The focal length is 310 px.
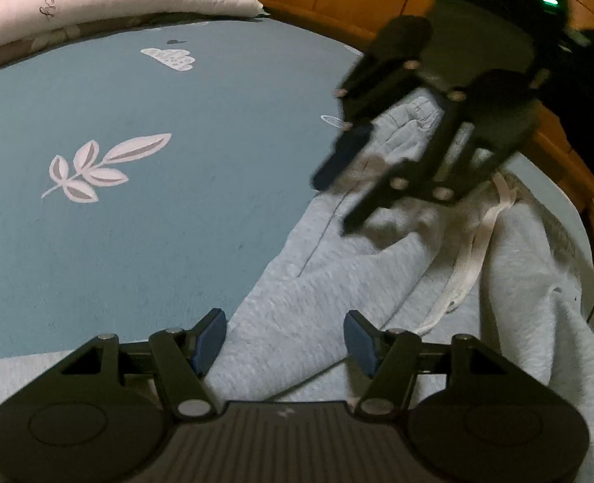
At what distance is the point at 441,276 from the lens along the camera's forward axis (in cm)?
21.2

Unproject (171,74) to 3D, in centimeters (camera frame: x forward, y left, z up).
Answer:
(34.5, 16.4, 22.2)

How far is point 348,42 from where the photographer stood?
69.9 cm

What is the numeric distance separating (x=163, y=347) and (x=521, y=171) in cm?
63.0

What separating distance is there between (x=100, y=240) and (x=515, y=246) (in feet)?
0.978

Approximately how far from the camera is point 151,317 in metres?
0.146

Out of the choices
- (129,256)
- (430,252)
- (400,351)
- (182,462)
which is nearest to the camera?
(182,462)

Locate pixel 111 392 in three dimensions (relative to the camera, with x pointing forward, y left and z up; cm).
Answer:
(5.5, 4.2, -3.4)

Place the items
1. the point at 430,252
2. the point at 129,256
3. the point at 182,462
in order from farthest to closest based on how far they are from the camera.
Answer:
the point at 430,252, the point at 129,256, the point at 182,462

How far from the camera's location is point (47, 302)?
12.9 cm

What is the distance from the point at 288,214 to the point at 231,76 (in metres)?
0.267

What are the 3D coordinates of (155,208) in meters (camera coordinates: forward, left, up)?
(0.195, 0.096, 0.022)

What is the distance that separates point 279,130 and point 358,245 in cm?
16.7

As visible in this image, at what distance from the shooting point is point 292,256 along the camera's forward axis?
0.190 m

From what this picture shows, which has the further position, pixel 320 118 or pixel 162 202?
pixel 320 118

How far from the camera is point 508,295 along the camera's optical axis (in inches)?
6.65

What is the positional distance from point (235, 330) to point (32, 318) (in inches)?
4.62

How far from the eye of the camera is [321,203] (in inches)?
8.95

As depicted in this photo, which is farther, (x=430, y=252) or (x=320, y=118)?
(x=320, y=118)

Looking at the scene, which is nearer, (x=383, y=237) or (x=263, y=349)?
(x=263, y=349)

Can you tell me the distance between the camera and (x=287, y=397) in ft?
0.435

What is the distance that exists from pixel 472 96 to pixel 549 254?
8.67 inches

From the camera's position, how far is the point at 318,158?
0.286 meters
